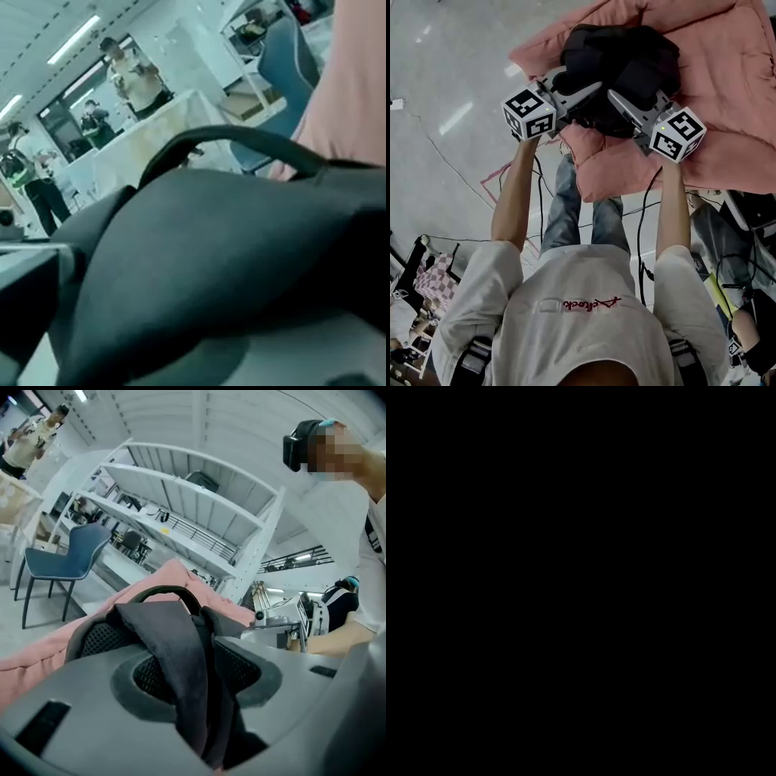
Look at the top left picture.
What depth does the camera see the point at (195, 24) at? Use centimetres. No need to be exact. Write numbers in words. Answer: Three hundred sixty-one centimetres
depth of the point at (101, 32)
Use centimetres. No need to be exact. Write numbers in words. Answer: Three hundred thirty-seven centimetres
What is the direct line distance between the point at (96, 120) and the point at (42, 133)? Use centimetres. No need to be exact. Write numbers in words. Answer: One hundred sixty-seven centimetres
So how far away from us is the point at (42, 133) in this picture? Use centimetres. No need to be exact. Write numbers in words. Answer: Three hundred ninety-two centimetres
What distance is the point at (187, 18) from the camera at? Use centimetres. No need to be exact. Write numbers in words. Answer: Three hundred fifty-four centimetres
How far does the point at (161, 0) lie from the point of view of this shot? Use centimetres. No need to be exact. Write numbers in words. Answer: Three hundred thirty-one centimetres
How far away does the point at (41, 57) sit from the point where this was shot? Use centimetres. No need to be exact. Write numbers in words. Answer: Two hundred sixty-eight centimetres
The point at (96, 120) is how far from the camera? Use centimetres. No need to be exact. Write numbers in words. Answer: Three hundred forty-seven centimetres
